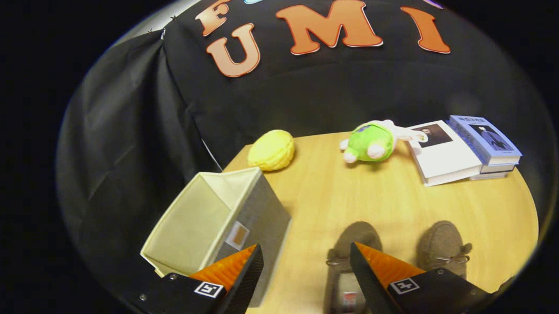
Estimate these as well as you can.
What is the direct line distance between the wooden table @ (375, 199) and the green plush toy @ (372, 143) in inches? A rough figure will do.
6

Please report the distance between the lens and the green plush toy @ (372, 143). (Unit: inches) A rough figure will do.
14

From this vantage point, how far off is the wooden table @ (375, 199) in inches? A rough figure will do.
13

